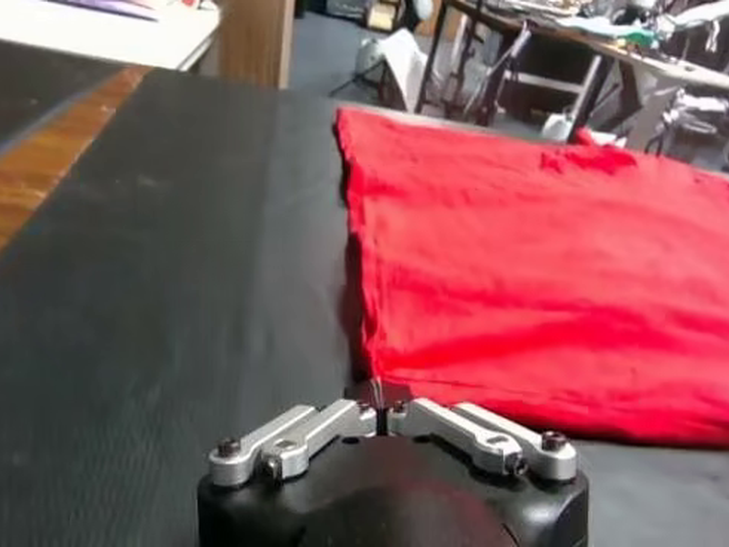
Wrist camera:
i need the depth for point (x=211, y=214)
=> 12.7 inches
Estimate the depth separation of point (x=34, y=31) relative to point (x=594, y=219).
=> 5.8 inches
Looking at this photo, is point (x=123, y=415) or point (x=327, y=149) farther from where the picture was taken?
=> point (x=327, y=149)
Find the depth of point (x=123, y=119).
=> 16.2 inches
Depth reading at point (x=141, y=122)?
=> 16.3 inches
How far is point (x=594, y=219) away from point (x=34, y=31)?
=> 26.0 inches
